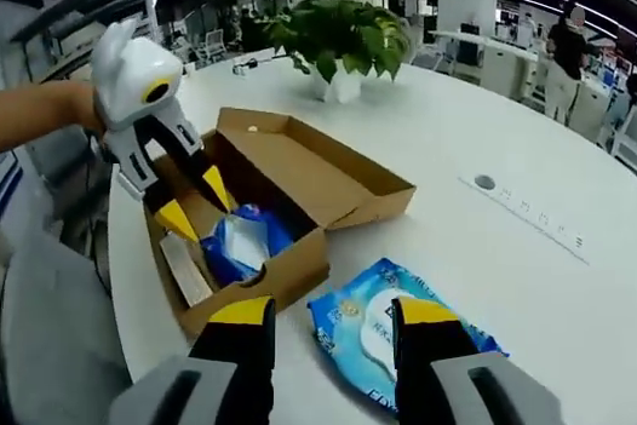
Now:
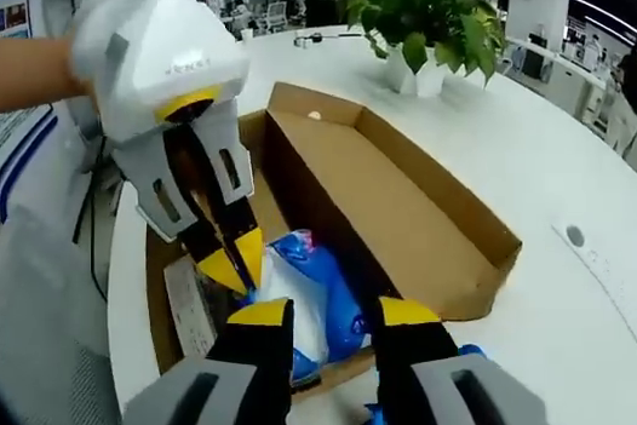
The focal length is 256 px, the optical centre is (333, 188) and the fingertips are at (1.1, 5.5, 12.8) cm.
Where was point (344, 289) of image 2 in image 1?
[282, 232]
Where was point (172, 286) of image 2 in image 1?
[169, 254]
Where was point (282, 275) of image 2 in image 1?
[240, 232]
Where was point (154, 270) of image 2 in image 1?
[155, 244]
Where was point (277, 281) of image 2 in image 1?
[237, 236]
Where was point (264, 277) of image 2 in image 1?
[228, 236]
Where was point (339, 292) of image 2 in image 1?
[279, 234]
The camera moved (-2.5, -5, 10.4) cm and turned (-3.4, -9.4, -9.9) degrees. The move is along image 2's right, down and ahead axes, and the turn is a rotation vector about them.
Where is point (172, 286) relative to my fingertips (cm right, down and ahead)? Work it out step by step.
In image 1: (169, 254)
Lens distortion: too large to triangulate
Depth by eye ≈ 15.9 cm
Right of the camera ≈ -12.4 cm
Down from the camera ≈ 7.6 cm
From the fingertips = (right, down, depth) - fingertips = (-12.4, 7.6, 15.9) - (1.1, 5.5, 12.8) = (-13.5, 2.1, 3.1) cm
Between the fingers? no
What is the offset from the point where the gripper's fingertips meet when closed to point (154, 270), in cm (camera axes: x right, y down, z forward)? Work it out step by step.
In image 1: (155, 244)
Lens distortion: too large to triangulate
Depth by eye ≈ 15.5 cm
Right of the camera ≈ -13.8 cm
Down from the camera ≈ 6.4 cm
From the fingertips = (right, down, depth) - fingertips = (-13.8, 6.4, 15.5) - (1.1, 5.5, 12.8) = (-14.9, 0.9, 2.7) cm
Between the fingers? no
